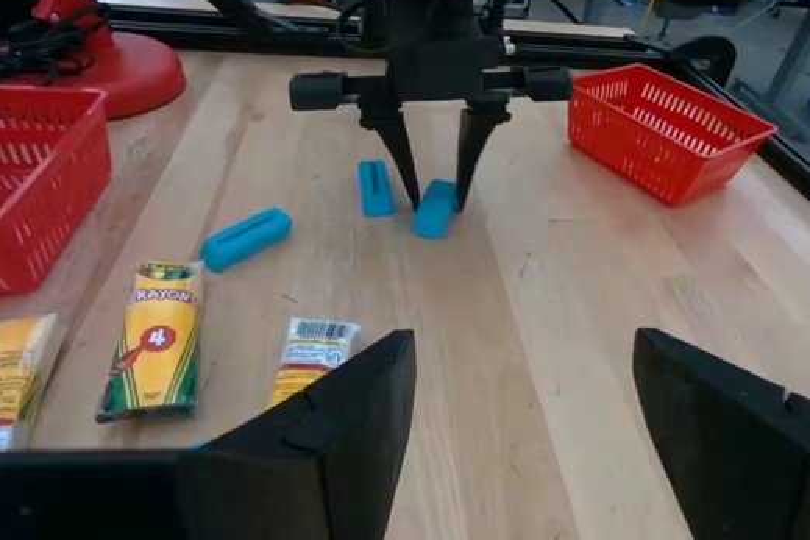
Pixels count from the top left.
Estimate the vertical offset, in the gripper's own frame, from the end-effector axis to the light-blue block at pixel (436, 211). Down: 0.036 meters
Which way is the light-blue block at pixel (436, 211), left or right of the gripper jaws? Left
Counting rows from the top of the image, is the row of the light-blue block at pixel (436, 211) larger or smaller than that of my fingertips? Smaller
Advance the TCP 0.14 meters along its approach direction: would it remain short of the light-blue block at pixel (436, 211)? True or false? True
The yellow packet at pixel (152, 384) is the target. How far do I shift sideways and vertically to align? Left: 0.156 meters / down: 0.074 meters
